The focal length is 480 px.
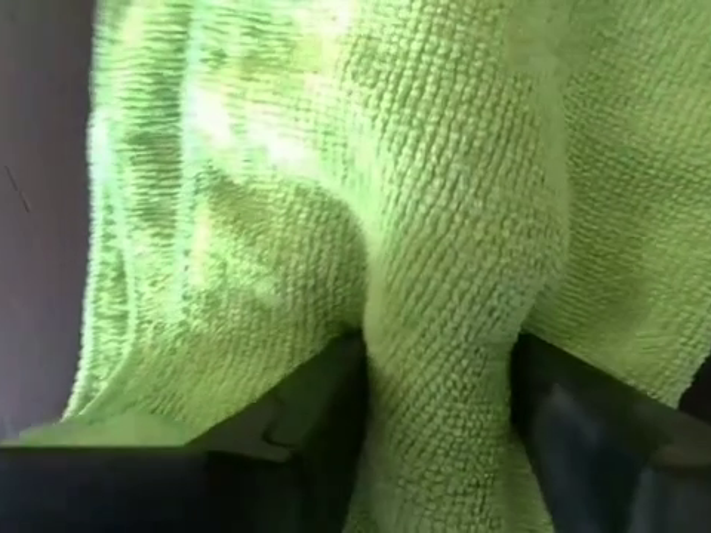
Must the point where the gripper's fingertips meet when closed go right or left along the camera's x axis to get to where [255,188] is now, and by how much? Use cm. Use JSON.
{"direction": "left", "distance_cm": 4.0}

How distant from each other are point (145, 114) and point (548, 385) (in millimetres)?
96

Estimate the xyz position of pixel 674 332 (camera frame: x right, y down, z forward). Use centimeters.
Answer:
(6.3, 1.3, 8.9)

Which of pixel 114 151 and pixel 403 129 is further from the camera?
pixel 114 151

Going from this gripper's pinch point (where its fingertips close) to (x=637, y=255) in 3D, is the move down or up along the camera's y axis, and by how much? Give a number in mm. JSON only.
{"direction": "up", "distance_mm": 22}

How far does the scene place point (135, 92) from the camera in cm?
10.4

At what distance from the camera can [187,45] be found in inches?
3.97

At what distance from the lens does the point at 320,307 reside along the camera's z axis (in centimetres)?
9.7

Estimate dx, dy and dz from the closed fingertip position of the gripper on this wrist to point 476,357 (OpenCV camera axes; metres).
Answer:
(0.001, -0.004, -0.025)

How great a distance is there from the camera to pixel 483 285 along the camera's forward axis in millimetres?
80

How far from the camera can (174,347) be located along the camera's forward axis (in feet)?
0.35

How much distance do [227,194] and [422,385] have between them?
5.5 centimetres

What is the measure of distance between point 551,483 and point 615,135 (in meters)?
0.07

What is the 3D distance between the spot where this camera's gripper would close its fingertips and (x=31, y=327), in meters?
0.10

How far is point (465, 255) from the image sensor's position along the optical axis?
79 millimetres

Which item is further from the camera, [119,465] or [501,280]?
[501,280]

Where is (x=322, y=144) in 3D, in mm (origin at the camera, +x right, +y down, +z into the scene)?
(-6, -22, 87)

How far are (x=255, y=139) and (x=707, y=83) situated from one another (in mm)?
86

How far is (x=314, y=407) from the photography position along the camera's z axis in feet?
0.23

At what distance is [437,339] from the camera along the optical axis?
83 millimetres

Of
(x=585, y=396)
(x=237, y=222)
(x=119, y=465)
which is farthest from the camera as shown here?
(x=237, y=222)

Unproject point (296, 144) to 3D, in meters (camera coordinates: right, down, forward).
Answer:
(-0.010, -0.022, 0.089)

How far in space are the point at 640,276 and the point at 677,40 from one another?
4.5cm

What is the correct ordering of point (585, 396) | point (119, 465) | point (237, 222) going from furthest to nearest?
point (237, 222), point (585, 396), point (119, 465)

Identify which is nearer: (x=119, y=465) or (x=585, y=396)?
(x=119, y=465)

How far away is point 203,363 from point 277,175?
0.04 metres

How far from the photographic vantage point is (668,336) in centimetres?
8.9
